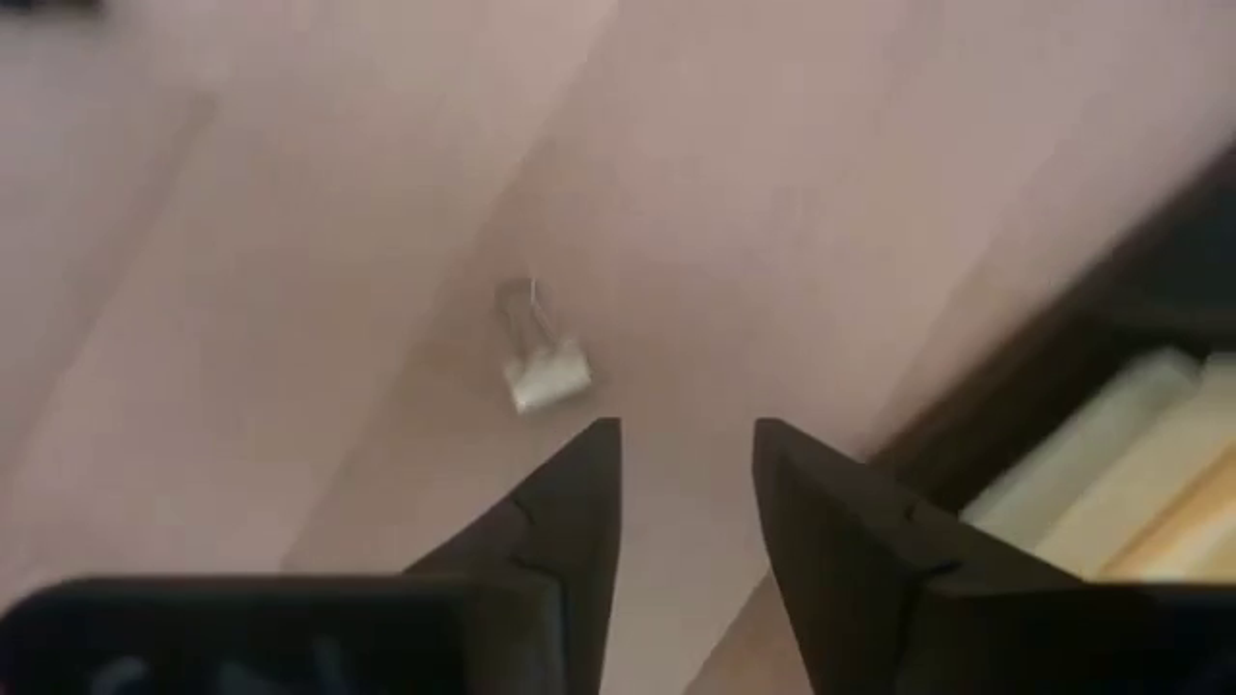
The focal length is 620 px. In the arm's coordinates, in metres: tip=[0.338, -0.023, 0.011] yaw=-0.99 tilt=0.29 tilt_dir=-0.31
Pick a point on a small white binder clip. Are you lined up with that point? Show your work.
Small white binder clip: at (545, 367)
Where the gripper would land: (644, 415)
Error right in the image ≈ -0.021 m
Error up in the image ≈ 0.011 m
Image right, in the arm's axes = (cos(yaw), sin(yaw)) = (cos(-0.99), sin(-0.99)) = (0.549, -0.836)
Image up, in the arm's axes = (-sin(yaw), cos(yaw)) = (0.836, 0.549)
Move = error right × image right + error up × image up = -0.021 × (0.549, -0.836) + 0.011 × (0.836, 0.549) = (-0.002, 0.024) m
Target = tip + move = (0.338, -0.023) + (-0.002, 0.024) = (0.336, 0.001) m
Length of the move = √((-0.002)² + 0.024²) = 0.024 m
Lined up (within 0.02 m)? 0.024 ≥ 0.02, so no
